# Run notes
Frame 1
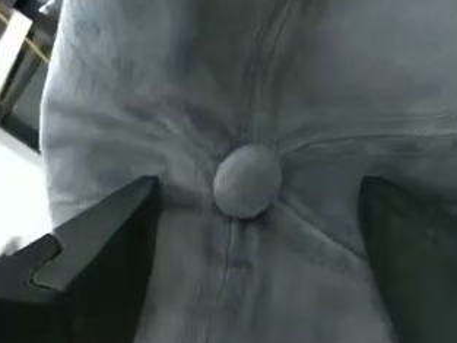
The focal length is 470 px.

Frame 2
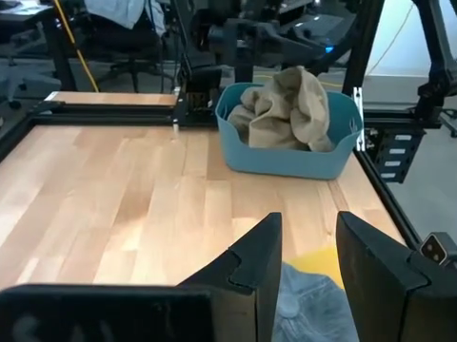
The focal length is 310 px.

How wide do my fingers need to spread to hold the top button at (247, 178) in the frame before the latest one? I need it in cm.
1.5 centimetres
